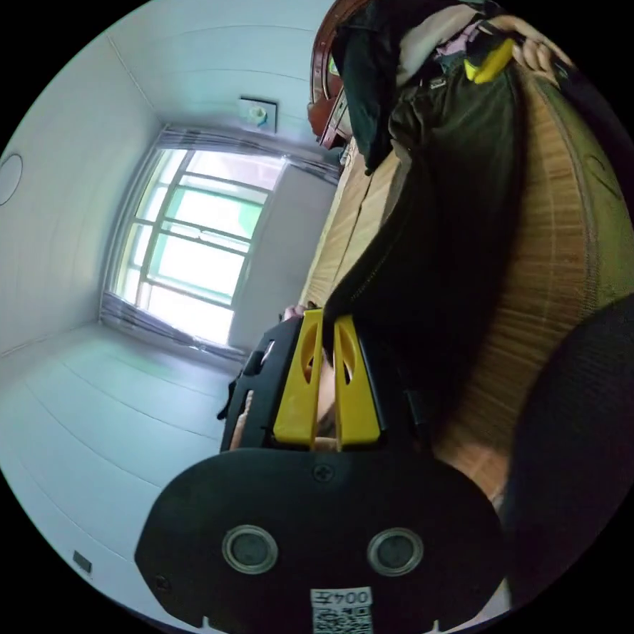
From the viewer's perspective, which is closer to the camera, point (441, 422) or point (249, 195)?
point (441, 422)

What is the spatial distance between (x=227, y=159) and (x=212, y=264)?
1.384 metres

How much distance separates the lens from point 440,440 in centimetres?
16.3

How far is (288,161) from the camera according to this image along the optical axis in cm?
195.9

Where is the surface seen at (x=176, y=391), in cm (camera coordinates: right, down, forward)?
(-129.9, 68.0, 152.1)

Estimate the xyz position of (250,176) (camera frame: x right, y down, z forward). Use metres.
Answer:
(-0.820, -1.709, 2.034)

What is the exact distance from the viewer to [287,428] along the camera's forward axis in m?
0.062

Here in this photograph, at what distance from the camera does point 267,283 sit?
2201mm

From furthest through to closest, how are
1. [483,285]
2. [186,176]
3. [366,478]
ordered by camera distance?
[186,176] > [483,285] > [366,478]

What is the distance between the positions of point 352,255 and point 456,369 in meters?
0.540

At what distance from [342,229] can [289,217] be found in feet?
4.813

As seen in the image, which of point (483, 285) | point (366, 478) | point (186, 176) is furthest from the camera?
point (186, 176)

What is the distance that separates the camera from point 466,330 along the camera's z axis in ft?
0.533

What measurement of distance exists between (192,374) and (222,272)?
1206 mm

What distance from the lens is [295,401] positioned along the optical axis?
2.78 inches

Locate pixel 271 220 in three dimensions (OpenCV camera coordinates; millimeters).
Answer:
(-522, -1098, 2102)

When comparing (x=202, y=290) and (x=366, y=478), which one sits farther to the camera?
(x=202, y=290)

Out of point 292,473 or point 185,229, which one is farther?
point 185,229

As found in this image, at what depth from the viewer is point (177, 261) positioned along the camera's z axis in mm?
2081

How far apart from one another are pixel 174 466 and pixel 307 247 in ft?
7.548

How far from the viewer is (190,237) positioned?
204.4 cm

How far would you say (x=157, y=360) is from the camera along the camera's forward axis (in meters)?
1.776

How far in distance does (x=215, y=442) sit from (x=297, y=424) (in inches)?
63.36
